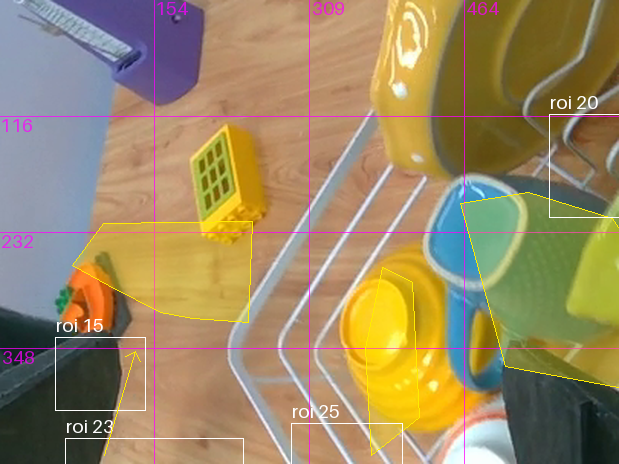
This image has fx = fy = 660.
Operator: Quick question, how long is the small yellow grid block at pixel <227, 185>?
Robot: That's around 11.1 centimetres.
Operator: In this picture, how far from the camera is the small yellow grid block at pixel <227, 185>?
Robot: About 61.9 centimetres.
